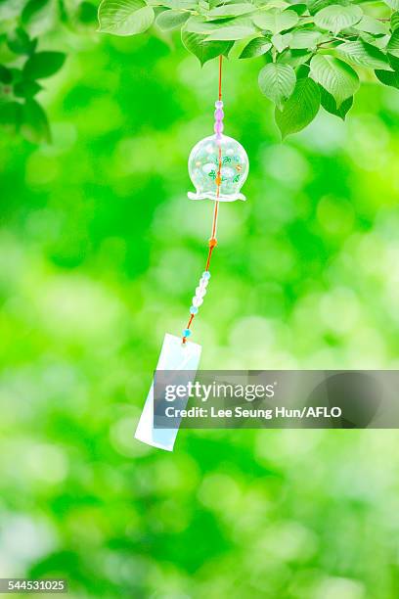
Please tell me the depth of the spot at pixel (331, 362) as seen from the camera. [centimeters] 148.1
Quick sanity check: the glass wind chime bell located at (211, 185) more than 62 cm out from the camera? yes
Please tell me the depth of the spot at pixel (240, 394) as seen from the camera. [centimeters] 147.9
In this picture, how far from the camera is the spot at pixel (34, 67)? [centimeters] 148.9
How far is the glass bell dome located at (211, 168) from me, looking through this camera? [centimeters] 117.0
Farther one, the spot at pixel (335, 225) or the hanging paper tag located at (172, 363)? spot at pixel (335, 225)
